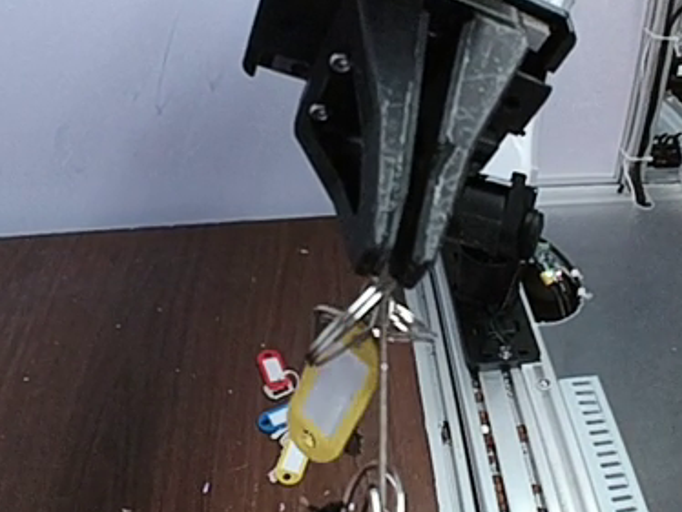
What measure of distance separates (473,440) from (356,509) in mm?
426

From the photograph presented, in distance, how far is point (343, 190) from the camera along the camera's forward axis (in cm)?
16.8

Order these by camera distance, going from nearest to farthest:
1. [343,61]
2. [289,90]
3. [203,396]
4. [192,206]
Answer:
[343,61] → [203,396] → [289,90] → [192,206]

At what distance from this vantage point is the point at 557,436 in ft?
1.57

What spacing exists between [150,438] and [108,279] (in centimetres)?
23.8

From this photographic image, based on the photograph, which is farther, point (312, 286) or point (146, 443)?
point (312, 286)

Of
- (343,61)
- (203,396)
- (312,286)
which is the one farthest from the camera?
(312,286)

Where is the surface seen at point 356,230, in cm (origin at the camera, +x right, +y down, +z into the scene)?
(0.4, -0.6, 15.0)

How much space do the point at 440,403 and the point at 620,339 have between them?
0.20 metres

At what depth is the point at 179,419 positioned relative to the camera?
0.52m

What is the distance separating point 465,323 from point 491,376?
63 mm

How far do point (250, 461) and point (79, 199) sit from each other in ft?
1.57

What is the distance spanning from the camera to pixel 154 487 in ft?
1.51

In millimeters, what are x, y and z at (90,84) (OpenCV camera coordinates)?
(-306, -206, 685)

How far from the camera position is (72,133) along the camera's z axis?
0.72 metres

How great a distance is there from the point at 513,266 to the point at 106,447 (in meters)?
0.40

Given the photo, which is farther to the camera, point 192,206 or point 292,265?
point 192,206

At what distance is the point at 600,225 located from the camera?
70.3cm

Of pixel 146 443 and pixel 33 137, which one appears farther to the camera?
pixel 33 137

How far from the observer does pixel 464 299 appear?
58.8 centimetres

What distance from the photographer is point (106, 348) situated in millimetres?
585

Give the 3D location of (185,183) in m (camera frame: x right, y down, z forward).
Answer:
(-0.201, -0.093, 0.771)

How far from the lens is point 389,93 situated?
14.9cm
